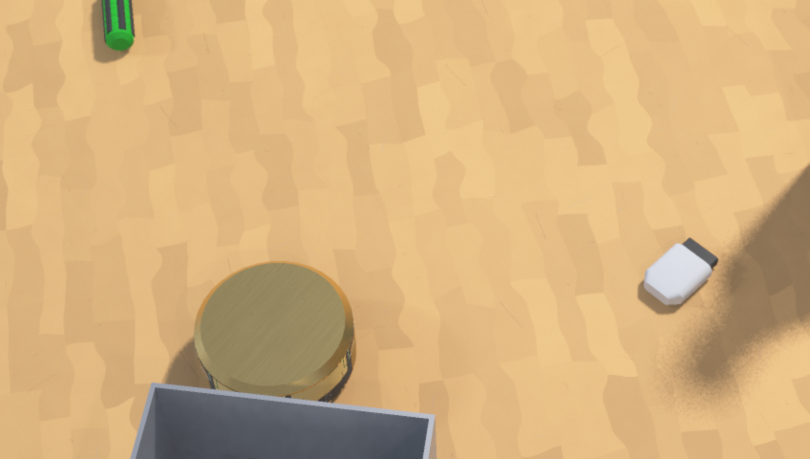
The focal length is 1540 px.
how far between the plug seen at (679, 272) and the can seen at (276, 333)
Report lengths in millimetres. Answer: It comes to 226 millimetres.
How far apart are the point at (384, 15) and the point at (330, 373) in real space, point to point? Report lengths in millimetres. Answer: That's roughly 286 millimetres.
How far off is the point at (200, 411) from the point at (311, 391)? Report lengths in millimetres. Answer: The distance is about 62 millimetres.
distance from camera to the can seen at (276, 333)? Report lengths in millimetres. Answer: About 812 millimetres.
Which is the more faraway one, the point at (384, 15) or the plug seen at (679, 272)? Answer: The point at (384, 15) is deeper.
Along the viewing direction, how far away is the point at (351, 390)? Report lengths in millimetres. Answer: Depth: 831 millimetres.
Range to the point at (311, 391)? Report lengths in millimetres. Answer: Looks like 802 millimetres.
